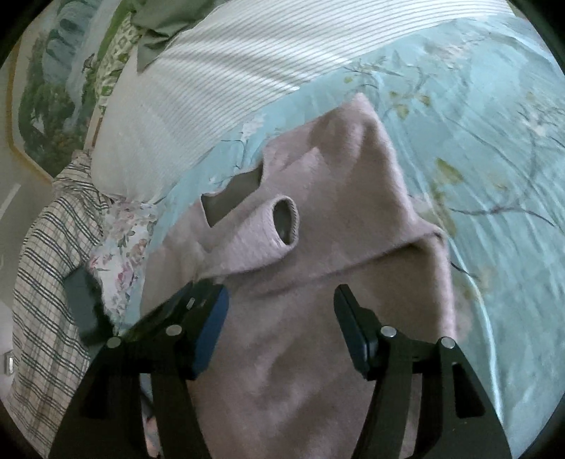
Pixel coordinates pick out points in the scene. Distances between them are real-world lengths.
What is the Euclidean distance between pixel column 308, row 166 and pixel column 375, row 251?
0.148 metres.
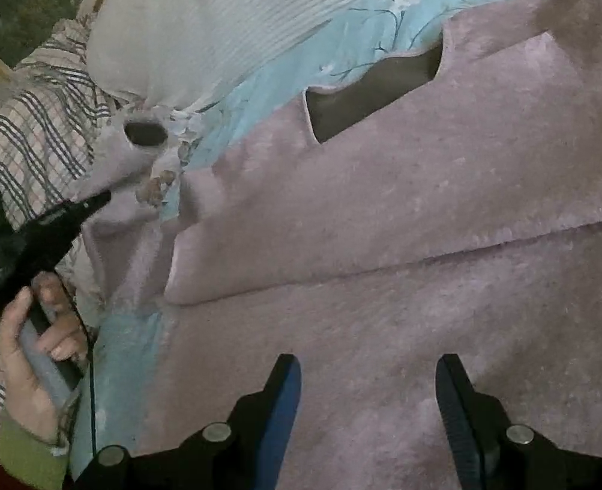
What is the Euclidean distance between pixel column 265, row 277 and pixel column 308, row 220?
0.052 metres.
